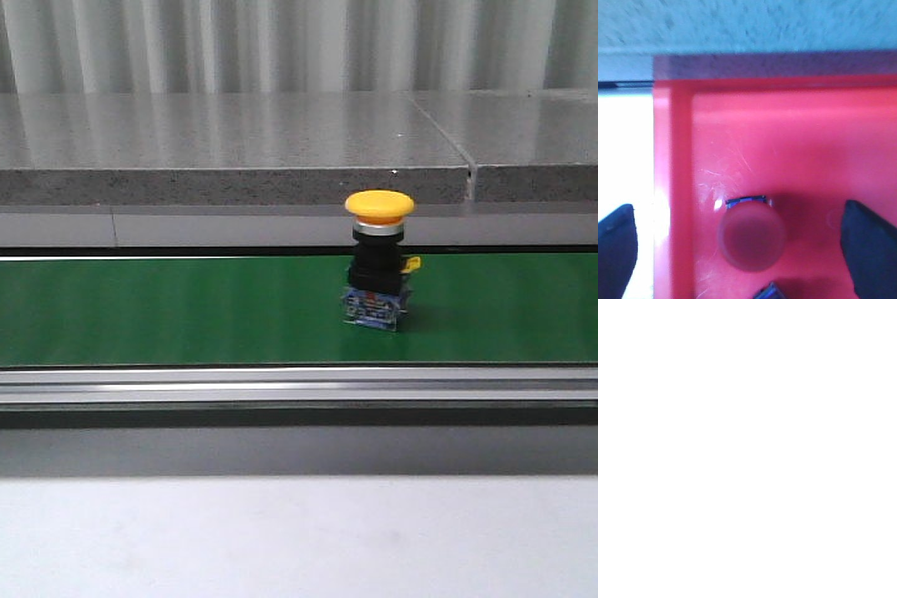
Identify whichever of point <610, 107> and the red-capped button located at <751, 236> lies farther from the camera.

point <610, 107>

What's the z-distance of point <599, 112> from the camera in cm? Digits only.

24.6

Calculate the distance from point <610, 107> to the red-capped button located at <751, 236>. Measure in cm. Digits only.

15.9

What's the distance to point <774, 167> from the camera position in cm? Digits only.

24.7

